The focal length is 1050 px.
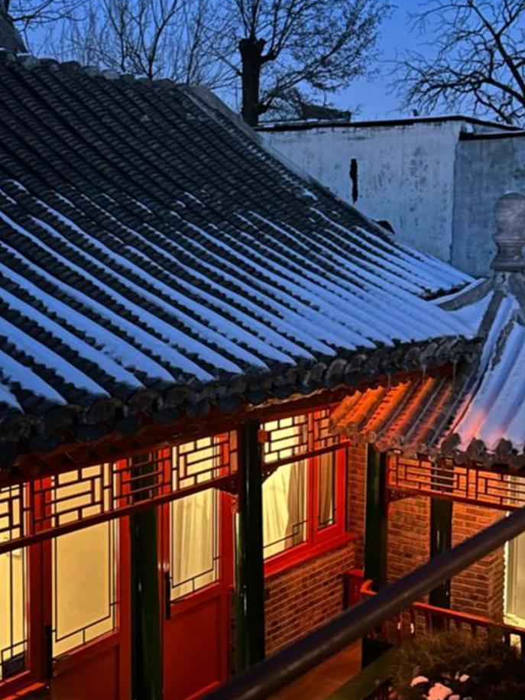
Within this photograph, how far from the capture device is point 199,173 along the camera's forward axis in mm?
8126

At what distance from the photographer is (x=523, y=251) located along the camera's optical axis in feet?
27.4

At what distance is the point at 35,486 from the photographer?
5894 millimetres

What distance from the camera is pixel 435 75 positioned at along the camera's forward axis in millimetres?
31060

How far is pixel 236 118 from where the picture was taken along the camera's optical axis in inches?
379

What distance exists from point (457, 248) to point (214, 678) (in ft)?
36.1

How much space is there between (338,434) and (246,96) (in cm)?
1792

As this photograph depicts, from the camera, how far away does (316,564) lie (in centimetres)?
943

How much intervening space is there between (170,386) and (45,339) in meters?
0.62

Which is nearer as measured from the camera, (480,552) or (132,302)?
(480,552)

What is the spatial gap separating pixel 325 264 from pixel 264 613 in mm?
2649

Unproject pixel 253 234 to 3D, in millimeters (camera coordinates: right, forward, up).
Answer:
(-69, 7637, 846)

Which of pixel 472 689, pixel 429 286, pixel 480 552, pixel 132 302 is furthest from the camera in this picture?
pixel 429 286

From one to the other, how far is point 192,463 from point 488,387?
89.9 inches

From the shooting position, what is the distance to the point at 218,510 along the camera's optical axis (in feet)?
27.3

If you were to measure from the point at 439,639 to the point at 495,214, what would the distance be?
3.35 metres

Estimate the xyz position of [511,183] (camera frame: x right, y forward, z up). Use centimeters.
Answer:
(403, 1703, 271)

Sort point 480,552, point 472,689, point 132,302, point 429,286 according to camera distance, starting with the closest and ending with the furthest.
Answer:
1. point 480,552
2. point 132,302
3. point 472,689
4. point 429,286

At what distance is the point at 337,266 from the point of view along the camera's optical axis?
7821 millimetres

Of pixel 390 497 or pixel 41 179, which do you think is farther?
pixel 390 497

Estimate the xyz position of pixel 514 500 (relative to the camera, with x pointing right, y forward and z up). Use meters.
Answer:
(1.80, 7.50, -1.07)

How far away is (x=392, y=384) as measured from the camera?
7503 millimetres

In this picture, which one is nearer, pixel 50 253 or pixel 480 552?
pixel 480 552
